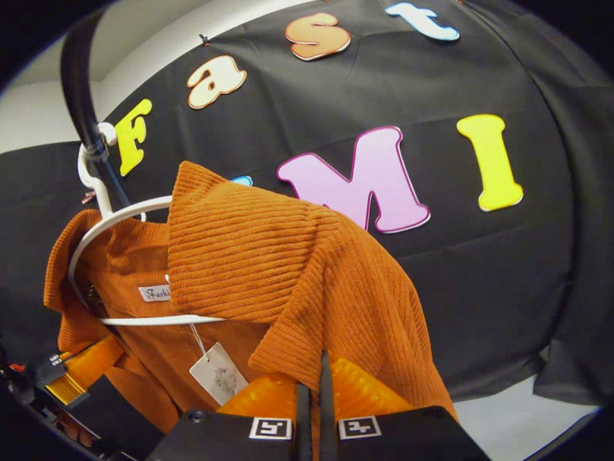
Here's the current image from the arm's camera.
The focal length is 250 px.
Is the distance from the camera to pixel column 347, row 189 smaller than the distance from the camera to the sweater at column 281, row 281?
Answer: no
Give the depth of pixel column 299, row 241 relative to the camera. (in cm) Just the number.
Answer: 12
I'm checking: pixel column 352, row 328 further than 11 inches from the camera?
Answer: no
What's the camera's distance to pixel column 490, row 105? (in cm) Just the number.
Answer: 46
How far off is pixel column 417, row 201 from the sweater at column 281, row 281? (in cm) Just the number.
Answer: 53
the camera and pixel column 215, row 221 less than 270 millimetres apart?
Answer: yes
